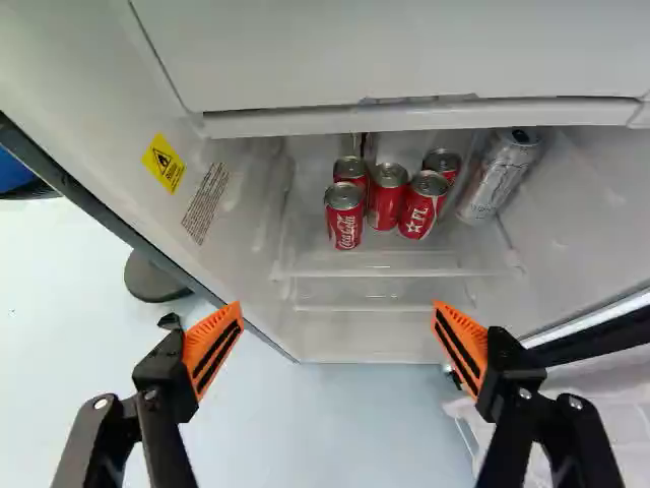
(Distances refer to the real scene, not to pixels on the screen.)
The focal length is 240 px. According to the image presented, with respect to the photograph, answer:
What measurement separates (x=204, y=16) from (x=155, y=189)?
10.5cm

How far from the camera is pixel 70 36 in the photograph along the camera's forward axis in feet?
0.342

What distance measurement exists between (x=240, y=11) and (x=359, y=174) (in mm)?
251

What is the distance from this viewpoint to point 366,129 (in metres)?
0.197

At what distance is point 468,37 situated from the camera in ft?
0.442

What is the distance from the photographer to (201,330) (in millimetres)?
140

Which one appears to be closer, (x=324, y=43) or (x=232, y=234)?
(x=324, y=43)

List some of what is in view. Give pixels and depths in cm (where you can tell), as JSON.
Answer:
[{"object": "silver can", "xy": [498, 176], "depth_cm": 33.4}, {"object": "shelf", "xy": [391, 262]}, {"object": "red can", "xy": [344, 216], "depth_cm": 33.6}]

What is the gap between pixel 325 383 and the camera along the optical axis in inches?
24.78

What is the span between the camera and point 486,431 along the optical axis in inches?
21.06

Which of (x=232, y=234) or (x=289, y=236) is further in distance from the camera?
(x=289, y=236)

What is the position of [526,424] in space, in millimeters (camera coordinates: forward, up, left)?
(92, -66, -74)

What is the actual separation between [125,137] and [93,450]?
0.504ft

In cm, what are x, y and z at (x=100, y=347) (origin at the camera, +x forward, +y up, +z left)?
(70.8, -27.8, 69.9)

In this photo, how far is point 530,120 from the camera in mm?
182

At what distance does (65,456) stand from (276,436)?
0.615 m

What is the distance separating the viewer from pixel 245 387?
2.079 ft
